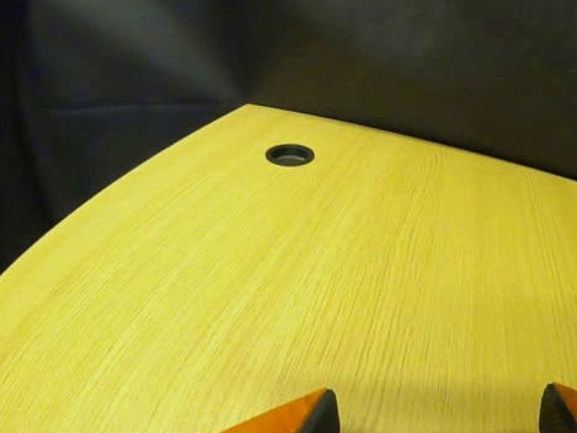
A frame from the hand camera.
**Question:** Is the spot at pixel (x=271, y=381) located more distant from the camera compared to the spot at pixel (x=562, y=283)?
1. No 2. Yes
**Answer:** 1. No

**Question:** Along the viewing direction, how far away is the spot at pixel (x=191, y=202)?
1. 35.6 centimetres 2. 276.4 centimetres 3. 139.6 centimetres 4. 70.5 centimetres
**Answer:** 1. 35.6 centimetres

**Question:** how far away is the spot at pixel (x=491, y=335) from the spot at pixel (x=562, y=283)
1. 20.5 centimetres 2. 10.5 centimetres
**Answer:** 2. 10.5 centimetres

